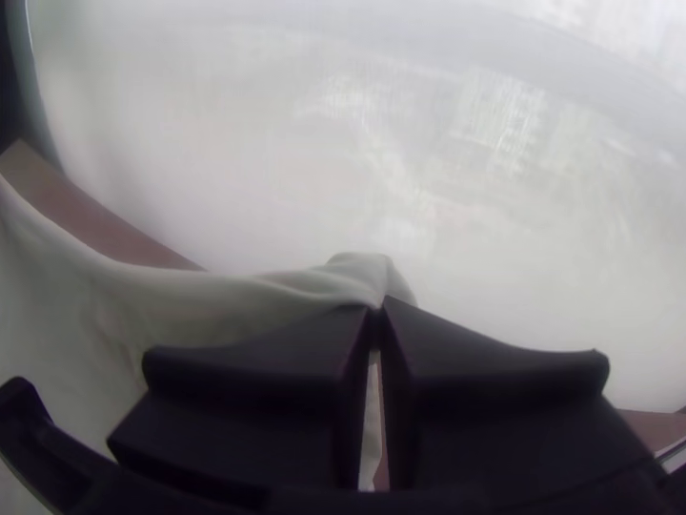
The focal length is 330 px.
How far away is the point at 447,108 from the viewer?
0.841 ft

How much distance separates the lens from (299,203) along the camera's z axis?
0.973ft

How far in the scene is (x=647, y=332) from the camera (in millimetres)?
221

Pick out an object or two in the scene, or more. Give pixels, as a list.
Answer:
- shirt (206, 305)

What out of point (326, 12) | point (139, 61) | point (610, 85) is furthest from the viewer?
point (139, 61)

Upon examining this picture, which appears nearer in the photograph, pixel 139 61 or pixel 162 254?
pixel 162 254

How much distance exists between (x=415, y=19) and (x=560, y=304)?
29.9 cm

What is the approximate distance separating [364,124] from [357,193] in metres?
0.066

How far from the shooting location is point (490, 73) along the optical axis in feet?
0.770

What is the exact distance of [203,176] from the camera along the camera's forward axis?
1.035ft

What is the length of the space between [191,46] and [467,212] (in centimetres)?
39.3

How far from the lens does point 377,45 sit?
260 millimetres

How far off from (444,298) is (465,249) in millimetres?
56

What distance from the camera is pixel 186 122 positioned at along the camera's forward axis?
352mm

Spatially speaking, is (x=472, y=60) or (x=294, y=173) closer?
(x=472, y=60)

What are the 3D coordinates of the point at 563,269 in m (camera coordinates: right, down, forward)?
(0.211, 0.017, 0.265)

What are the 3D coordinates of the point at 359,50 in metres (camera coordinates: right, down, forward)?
(0.012, -0.196, 0.267)

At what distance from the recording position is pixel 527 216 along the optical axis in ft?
0.882
